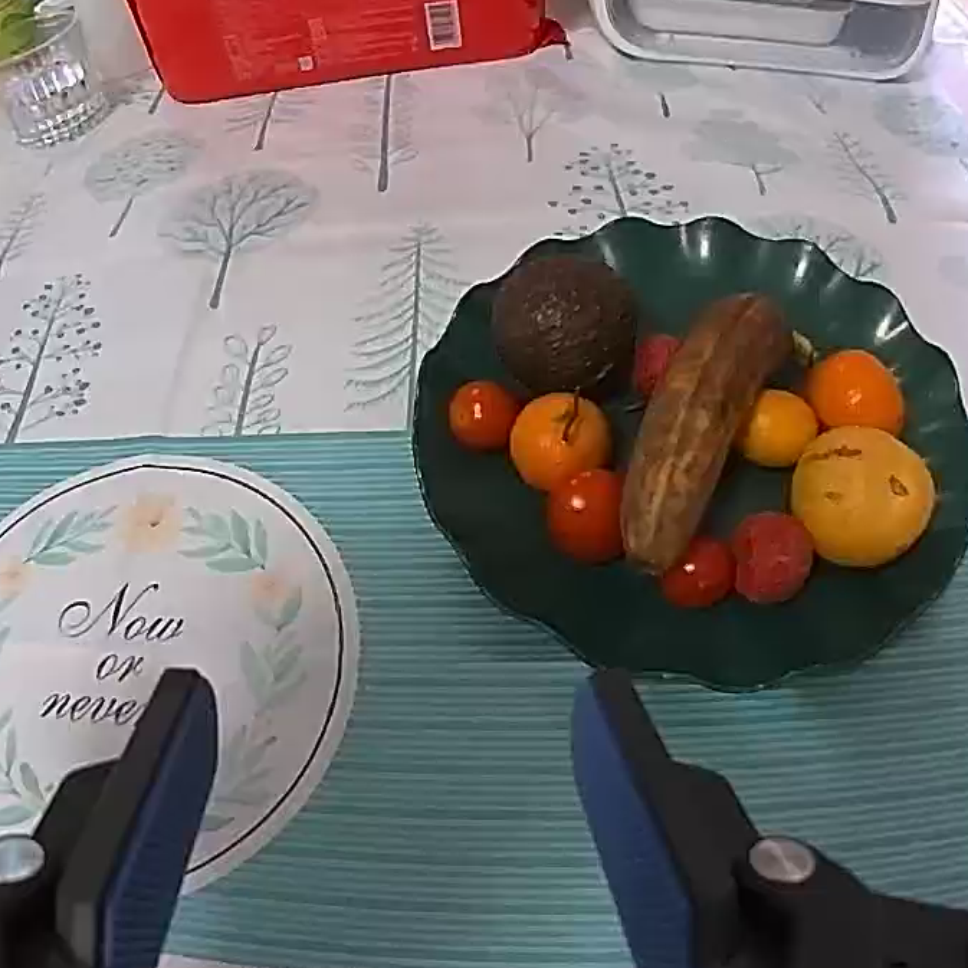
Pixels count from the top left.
### Compared to the dark green plate @ (609, 610), which way vertically is the dark round fruit @ (561, 311) in the image, down or up?
up

### Does the dark round fruit @ (561, 311) span less than 10 centimetres in width? Return a boolean.
true

